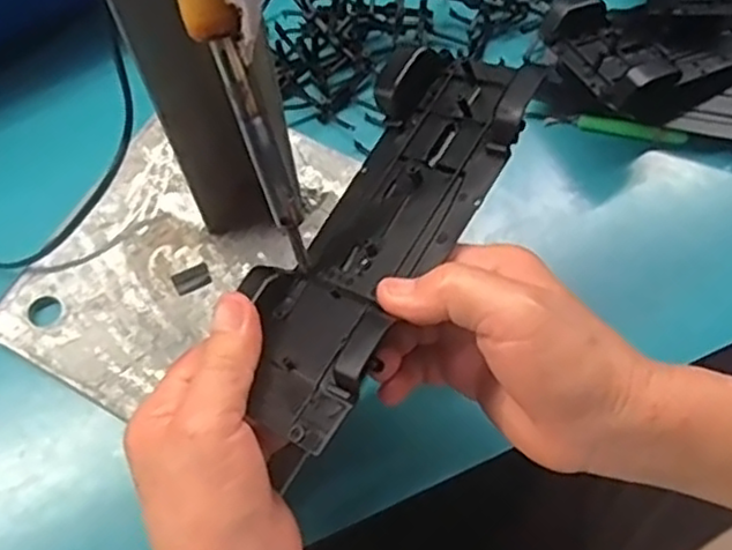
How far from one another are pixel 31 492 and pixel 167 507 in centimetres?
13.9

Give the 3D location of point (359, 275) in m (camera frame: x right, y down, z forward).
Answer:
(-0.003, 0.001, 0.332)

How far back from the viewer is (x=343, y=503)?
0.36m

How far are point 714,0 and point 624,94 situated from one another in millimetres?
98

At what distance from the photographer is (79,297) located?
43.1 cm

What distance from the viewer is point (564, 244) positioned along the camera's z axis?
17.41 inches

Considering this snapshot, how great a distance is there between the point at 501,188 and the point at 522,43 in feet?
0.33

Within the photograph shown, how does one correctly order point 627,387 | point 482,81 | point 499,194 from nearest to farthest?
point 627,387
point 482,81
point 499,194

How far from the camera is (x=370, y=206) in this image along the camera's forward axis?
352mm

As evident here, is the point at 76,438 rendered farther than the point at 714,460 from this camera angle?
Yes

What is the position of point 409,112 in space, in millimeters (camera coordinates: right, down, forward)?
(20, -75, 365)

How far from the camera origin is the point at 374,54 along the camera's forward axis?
0.49 m

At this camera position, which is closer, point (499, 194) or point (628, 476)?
point (628, 476)

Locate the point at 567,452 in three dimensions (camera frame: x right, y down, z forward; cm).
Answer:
(8.1, 7.1, 30.3)

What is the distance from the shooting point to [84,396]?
1.334 feet

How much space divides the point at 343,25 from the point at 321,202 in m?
0.12

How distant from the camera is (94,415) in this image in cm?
40.4

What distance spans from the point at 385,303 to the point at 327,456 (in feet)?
0.33

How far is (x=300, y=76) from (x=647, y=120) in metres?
0.21

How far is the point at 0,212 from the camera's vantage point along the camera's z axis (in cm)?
46.5

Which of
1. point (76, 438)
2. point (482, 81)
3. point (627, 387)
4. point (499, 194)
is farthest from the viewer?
point (499, 194)

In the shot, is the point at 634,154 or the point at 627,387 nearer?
the point at 627,387

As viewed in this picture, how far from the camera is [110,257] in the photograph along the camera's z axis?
443mm
